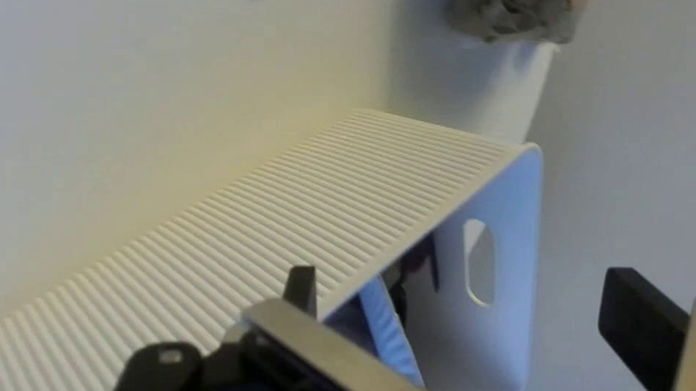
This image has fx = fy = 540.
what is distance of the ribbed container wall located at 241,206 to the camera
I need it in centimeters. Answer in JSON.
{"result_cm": 36.5}
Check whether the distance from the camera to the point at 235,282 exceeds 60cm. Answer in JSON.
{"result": false}
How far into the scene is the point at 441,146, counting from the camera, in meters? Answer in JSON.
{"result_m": 0.390}
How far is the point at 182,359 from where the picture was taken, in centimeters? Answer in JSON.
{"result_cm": 10.2}
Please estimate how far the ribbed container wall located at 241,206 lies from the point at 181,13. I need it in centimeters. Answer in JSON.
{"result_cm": 12.6}
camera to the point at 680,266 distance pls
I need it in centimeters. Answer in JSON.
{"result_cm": 111.5}
